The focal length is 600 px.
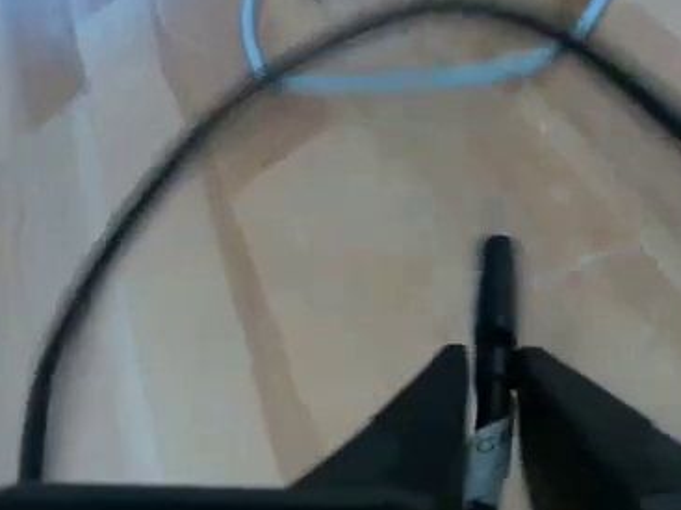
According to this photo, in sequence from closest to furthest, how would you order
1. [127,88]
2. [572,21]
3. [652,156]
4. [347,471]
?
1. [347,471]
2. [652,156]
3. [572,21]
4. [127,88]

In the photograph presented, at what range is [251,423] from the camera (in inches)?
6.35

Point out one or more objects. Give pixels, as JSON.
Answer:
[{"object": "pale cable", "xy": [398, 80]}, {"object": "black USB plug", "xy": [494, 310]}]

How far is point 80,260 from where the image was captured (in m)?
0.23

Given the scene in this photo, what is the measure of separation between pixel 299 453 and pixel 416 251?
5.9 cm

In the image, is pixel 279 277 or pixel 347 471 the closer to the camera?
pixel 347 471

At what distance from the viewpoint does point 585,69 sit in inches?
6.25

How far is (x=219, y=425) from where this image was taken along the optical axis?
0.544ft

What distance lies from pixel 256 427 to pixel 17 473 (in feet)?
0.28

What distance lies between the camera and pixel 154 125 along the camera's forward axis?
0.25m

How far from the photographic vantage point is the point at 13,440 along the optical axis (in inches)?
8.02

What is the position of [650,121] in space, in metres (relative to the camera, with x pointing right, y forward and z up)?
(0.078, 0.142, 0.034)

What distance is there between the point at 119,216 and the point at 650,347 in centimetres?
18.5

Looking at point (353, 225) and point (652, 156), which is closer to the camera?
point (652, 156)

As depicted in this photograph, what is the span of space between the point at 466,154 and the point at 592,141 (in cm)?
3.5

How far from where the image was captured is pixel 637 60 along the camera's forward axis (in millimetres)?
152

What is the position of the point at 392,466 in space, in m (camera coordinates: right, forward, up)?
(0.005, 0.061, -0.022)

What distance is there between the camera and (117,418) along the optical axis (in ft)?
0.61
